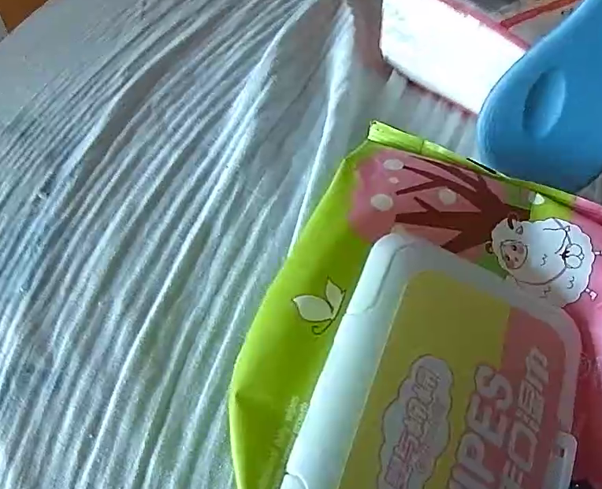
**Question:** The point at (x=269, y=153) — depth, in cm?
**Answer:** 23.5 centimeters.

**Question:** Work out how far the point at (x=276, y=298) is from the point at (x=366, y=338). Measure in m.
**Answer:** 0.025 meters.

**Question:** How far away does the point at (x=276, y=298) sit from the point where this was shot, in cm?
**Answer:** 11.2 centimeters.

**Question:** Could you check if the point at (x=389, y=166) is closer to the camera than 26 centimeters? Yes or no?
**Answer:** Yes.

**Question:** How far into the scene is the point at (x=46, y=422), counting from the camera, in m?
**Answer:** 0.172 meters.

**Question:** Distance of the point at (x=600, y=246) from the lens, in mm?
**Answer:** 117 millimeters.

